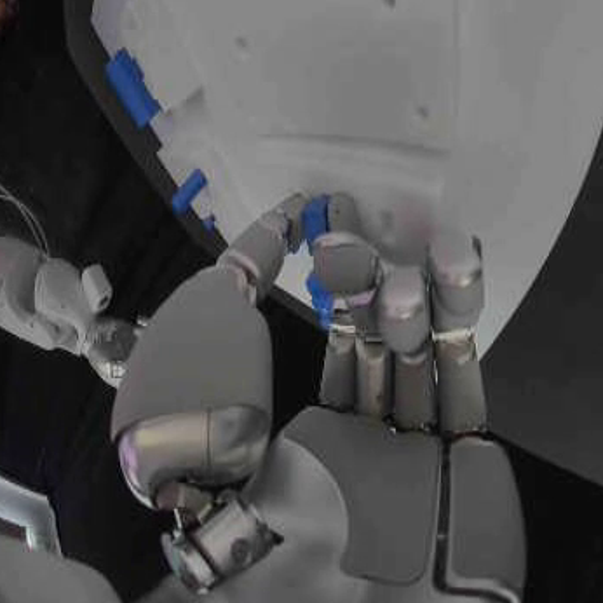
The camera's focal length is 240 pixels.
What's the distance to the spot at pixel (340, 44) from the camera position, in m?
~0.060 metres.
What's the distance to the spot at pixel (185, 244) from the camera position, in m?
~1.272 metres.
What's the distance to the spot at pixel (150, 84) from the camera position, in m?
~0.138 metres.
What's the distance to the spot at pixel (241, 189) from the camera position, in m?
~0.205 metres.
What's the distance to the spot at pixel (506, 192) from the camera position, in m?
~0.066 metres.
What's the distance to the spot at pixel (490, 406) from the camera position, in m?
~0.209 metres.
For this image, is the spot at pixel (340, 21) less than 0.035 metres away from the camera?
No.
